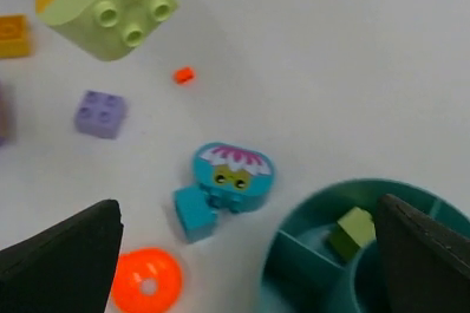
With the origin at the yellow lego at (8, 39) and x increasing to the right in the image, is the light green lego at (111, 21)'s x coordinate positive or negative?
a) negative
b) positive
b
Pushing the yellow lego at (8, 39) in a straight line until it touches the light green lego at (111, 21): which way does the yellow lego at (8, 39) travel in the camera's view, left or right?
a) right
b) left
a
To make the yellow lego at (8, 39) as far from the camera as the light green lego at (111, 21), which way would the yellow lego at (8, 39) need to move, toward the camera or away from the camera?
a) away from the camera
b) toward the camera
b
